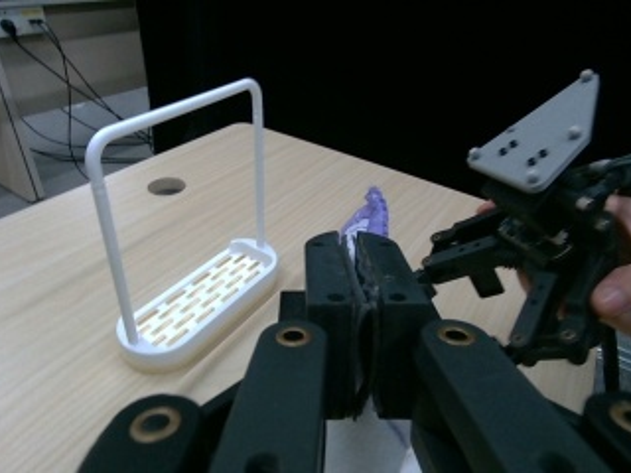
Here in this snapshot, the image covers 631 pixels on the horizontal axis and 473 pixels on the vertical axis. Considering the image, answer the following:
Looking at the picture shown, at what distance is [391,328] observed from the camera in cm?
7.7

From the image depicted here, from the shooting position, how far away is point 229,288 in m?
0.40

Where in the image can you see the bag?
(367,215)

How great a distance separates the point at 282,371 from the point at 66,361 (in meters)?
0.34

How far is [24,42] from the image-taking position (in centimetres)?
137.4

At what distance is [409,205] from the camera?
56.9cm

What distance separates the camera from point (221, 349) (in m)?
0.35

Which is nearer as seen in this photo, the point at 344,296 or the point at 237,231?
the point at 344,296

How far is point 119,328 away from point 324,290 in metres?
0.30

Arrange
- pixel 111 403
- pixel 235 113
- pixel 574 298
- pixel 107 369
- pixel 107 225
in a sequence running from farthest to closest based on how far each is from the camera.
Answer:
1. pixel 235 113
2. pixel 107 369
3. pixel 111 403
4. pixel 107 225
5. pixel 574 298

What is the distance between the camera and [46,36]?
141.5 cm

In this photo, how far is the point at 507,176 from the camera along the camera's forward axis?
0.23 m

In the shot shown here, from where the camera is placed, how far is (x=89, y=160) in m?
0.23

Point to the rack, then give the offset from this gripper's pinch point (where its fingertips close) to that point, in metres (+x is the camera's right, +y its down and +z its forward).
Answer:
(192, 296), offset (-0.120, 0.047, 0.273)

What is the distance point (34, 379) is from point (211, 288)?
0.15 metres

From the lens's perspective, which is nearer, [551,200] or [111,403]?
[551,200]

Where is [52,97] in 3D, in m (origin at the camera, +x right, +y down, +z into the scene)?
(-0.946, -0.499, 1.523)

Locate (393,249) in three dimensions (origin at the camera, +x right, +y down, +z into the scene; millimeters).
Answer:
(18, 3, 100)

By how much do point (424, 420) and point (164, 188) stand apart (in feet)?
1.80
